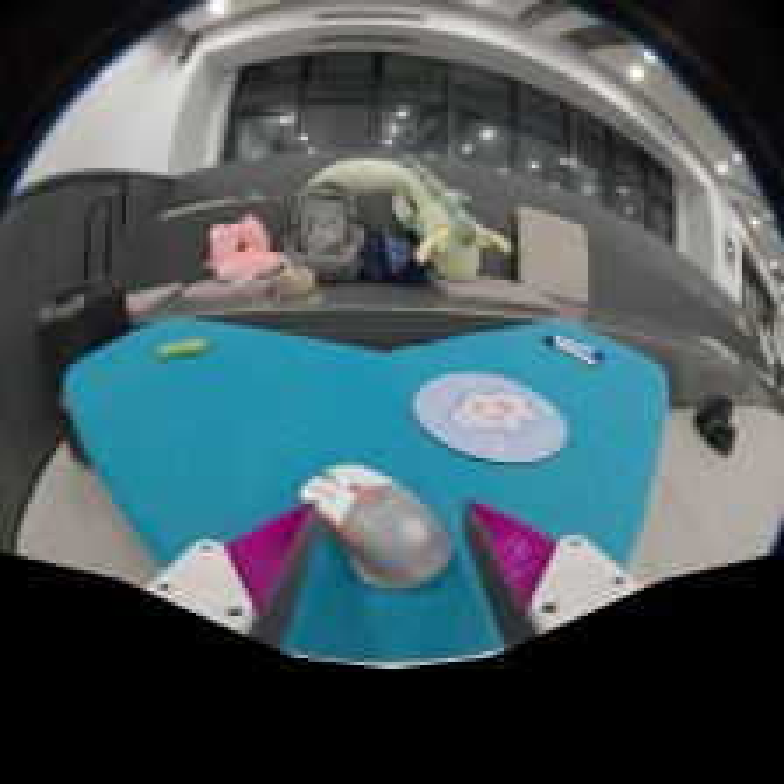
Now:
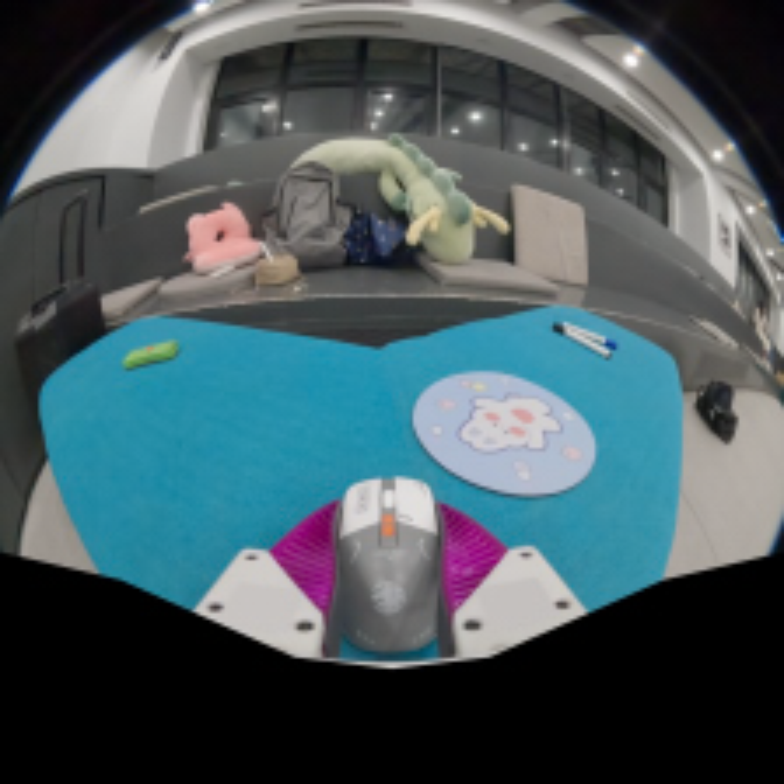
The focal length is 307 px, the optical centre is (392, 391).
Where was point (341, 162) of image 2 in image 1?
[356, 182]
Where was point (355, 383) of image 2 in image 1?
[366, 378]
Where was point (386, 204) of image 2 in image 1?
[398, 224]
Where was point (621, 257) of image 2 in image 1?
[622, 275]
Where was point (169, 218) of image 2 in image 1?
[191, 226]
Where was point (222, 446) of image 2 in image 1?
[255, 419]
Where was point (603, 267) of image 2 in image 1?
[605, 286]
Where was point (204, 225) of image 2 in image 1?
[226, 236]
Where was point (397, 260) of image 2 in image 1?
[407, 277]
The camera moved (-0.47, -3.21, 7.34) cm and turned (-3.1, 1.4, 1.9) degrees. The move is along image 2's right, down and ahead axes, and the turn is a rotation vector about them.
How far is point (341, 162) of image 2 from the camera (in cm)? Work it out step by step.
Same point in image 1: (356, 182)
Lens distortion: too large to triangulate
Depth ≈ 103.8 cm
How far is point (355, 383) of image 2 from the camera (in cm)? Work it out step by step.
Same point in image 1: (366, 378)
Lens distortion: small
With the camera's turn undone = (366, 378) rotated by (3.1, -1.4, -1.9) degrees = (358, 362)
Parallax in y = 362 − 383 = -21 px
Pixels from centre = 362 − 391 = -29 px
Depth = (focal length × move down − pixels from centre × move ahead) ÷ parallax = (307 × (-3.21) − (-29) × 7.34) ÷ (-21) = (-985.47 − (-212.86)) ÷ (-21) = -772.61 ÷ (-21) = 36.8 cm
